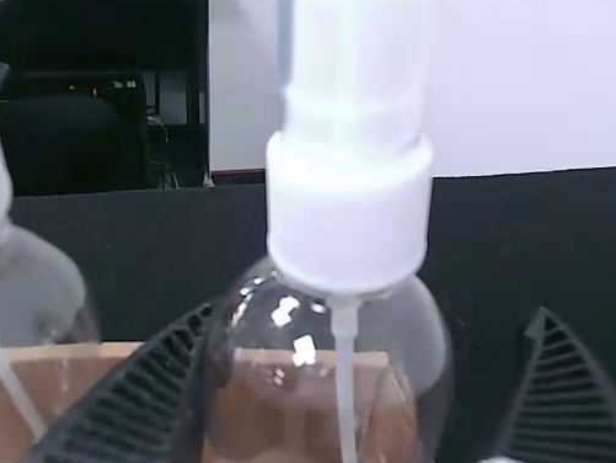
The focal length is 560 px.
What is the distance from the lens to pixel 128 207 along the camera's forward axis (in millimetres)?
296

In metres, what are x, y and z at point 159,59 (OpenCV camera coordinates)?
(-0.396, -0.457, 1.463)

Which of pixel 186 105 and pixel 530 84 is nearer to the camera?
pixel 530 84

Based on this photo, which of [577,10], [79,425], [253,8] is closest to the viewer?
[79,425]

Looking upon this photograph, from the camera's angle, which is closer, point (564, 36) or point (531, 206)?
point (531, 206)

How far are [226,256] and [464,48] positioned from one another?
0.625m

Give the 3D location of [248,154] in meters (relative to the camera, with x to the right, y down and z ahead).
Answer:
(-0.179, -0.233, 1.677)

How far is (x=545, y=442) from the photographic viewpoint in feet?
0.277

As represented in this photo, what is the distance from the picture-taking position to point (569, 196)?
0.996 ft

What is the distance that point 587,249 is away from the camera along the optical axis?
27.1cm

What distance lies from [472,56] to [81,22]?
988mm

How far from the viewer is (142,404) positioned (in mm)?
92

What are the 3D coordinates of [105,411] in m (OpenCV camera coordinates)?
(-0.032, 0.029, 0.089)

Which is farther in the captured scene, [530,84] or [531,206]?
[530,84]

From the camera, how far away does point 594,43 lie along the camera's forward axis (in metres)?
0.607

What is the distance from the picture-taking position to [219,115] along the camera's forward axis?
5.286 feet

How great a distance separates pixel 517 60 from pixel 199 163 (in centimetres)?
106.9

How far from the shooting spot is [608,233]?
28.1 cm

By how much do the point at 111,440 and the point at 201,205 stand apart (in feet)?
0.733

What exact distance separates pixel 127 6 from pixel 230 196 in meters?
1.233

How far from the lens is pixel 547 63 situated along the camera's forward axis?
66.5 cm

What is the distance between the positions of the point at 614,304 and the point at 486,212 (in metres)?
0.074

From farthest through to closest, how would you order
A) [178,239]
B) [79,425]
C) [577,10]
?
[577,10], [178,239], [79,425]
